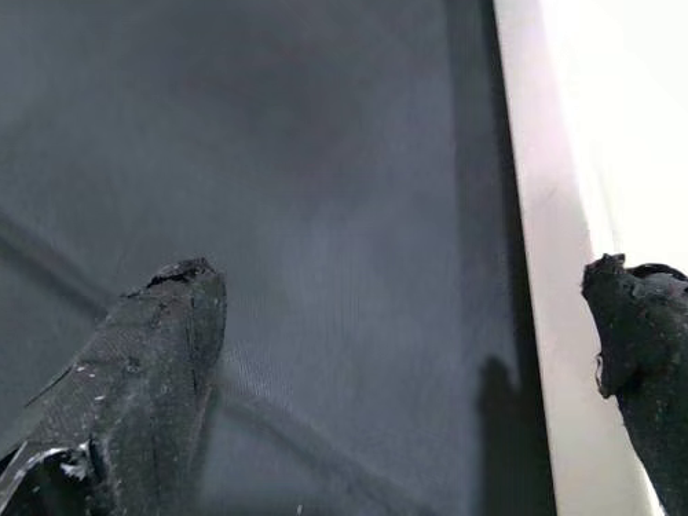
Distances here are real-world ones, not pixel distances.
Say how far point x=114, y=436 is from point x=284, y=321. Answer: approximately 0.087 metres
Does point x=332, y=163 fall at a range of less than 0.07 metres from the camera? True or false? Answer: false
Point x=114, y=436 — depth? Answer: approximately 0.063 metres
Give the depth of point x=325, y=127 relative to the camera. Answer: approximately 0.175 metres
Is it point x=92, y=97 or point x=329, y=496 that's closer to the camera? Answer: point x=329, y=496
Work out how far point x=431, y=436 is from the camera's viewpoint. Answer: approximately 0.143 metres
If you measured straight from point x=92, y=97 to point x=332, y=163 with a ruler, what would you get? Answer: approximately 0.072 metres
